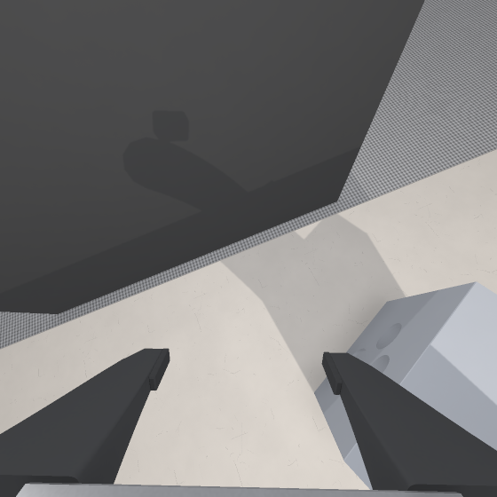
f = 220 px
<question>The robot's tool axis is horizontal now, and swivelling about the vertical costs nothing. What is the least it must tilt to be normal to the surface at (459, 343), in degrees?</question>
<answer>90</answer>
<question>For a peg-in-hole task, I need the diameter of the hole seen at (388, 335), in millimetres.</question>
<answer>35</answer>
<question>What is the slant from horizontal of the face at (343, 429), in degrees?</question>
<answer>90</answer>
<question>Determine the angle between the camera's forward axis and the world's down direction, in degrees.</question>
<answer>21</answer>
